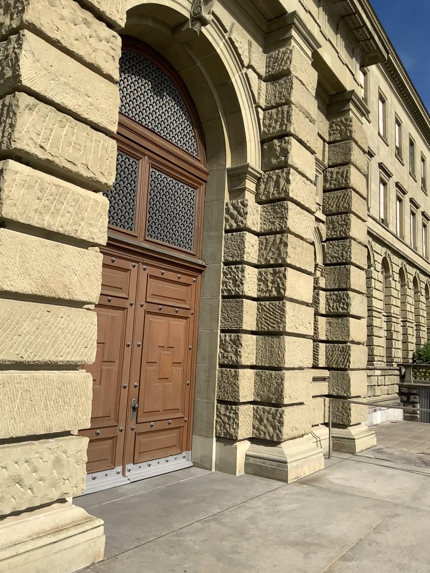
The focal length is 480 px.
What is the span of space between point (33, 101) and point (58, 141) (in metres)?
0.33

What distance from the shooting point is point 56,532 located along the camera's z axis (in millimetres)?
3512

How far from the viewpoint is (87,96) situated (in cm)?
398

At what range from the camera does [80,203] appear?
3.90m

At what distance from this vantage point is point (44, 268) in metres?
3.62

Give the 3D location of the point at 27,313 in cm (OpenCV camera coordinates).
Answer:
(-137, 24, 350)

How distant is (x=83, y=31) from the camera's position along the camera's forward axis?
13.3 ft

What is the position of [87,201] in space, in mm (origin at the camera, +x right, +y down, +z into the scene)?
(-1048, -653, 3945)

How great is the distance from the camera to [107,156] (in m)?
4.07

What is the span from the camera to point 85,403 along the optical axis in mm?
3885

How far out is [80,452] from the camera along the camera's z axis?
149 inches

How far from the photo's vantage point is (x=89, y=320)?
3967 millimetres

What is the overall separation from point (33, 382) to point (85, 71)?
2564 millimetres

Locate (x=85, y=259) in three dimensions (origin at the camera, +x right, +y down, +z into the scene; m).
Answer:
(-1.07, -0.17, 3.95)
